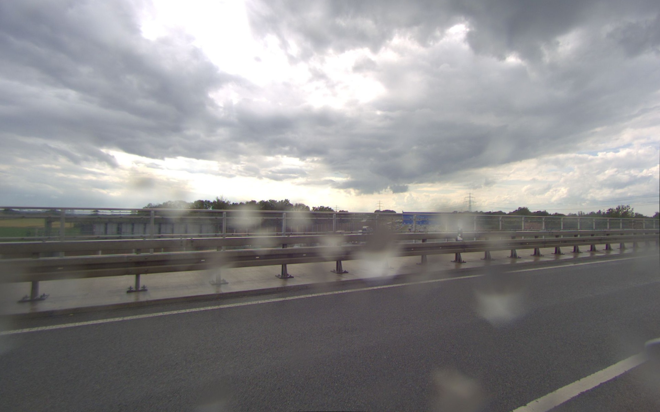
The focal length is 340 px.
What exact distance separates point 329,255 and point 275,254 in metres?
1.19

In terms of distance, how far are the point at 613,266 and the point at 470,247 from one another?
398cm

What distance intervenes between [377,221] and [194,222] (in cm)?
2751

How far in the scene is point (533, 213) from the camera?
1721 cm

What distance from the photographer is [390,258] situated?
961 centimetres

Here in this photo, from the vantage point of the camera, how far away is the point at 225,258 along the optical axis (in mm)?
6135

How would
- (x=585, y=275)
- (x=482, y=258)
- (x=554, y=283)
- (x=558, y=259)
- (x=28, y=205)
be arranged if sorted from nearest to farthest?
(x=554, y=283), (x=28, y=205), (x=585, y=275), (x=482, y=258), (x=558, y=259)

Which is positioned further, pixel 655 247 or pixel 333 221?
pixel 655 247

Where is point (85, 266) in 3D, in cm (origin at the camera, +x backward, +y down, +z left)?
(-513, 84, 375)

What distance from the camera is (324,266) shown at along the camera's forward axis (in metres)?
8.17

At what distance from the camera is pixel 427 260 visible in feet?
29.5

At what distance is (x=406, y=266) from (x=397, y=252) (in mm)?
386

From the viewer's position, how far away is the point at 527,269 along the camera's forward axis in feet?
28.7

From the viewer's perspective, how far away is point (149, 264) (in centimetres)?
556

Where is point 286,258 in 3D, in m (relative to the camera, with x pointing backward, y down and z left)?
(-6.73, 0.95, 0.91)

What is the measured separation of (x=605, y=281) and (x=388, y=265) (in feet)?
15.4

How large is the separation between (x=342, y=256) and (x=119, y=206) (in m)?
5.62

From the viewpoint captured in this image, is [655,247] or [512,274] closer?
[512,274]

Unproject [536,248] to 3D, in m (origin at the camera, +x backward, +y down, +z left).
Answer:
(-11.82, 1.36, -7.14)

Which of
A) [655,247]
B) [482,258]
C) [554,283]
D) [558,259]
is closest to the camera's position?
[554,283]

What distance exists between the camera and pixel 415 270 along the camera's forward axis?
7.82 meters

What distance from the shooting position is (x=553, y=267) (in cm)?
900

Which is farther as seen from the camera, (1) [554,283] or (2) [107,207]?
(2) [107,207]
